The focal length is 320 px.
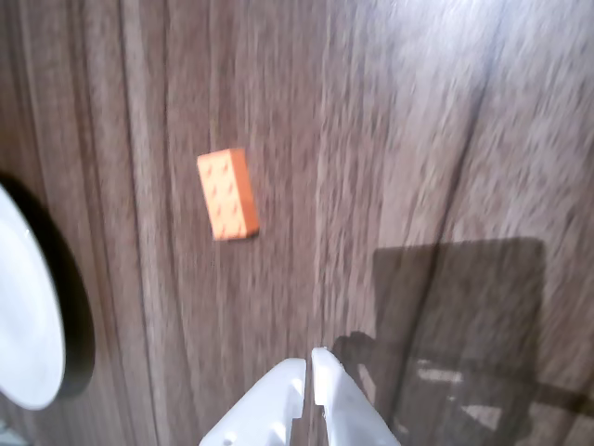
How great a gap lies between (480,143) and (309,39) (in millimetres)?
65

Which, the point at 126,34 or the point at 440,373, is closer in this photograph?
the point at 440,373

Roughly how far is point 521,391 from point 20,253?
0.977ft

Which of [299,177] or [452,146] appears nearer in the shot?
[452,146]

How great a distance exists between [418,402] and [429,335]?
2.8 centimetres

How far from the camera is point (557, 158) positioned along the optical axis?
0.090 m

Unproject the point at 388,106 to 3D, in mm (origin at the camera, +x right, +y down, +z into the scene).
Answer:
(38, -45, 106)

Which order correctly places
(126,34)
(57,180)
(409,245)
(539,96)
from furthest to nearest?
(57,180)
(126,34)
(409,245)
(539,96)

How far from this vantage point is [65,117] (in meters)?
0.188

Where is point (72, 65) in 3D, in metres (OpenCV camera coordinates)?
(-0.106, -0.095, 0.173)

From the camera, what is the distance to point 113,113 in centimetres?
16.7

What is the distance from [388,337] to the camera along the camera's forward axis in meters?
0.125

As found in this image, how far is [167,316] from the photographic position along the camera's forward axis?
7.32 inches

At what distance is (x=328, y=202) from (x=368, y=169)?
0.019 m

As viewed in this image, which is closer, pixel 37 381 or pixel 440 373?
pixel 440 373

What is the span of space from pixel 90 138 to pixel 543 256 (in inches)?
8.31

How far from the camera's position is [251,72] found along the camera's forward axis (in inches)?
4.91

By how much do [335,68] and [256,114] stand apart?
0.034 meters

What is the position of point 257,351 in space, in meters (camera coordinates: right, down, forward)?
(-0.007, 0.053, 0.158)

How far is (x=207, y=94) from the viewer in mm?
137

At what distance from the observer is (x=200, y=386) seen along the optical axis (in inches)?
7.26

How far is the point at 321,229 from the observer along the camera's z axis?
0.421 feet

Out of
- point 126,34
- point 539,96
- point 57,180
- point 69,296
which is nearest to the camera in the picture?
point 539,96
